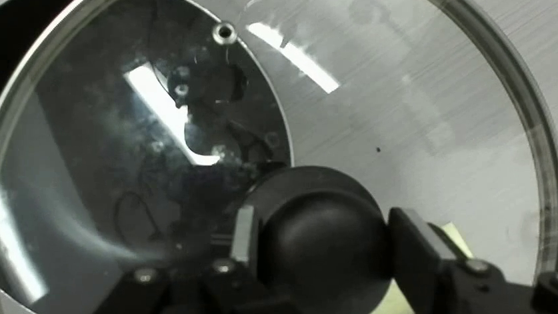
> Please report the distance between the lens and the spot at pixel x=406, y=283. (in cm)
15.9 centimetres
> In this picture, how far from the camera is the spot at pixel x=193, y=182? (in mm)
207 millimetres
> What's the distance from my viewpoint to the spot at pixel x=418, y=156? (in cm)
42.0 centimetres
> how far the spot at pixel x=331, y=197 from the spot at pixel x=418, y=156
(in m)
0.276 metres
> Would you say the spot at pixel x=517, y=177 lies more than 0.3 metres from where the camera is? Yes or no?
yes
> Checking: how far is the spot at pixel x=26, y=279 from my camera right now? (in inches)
7.6 inches
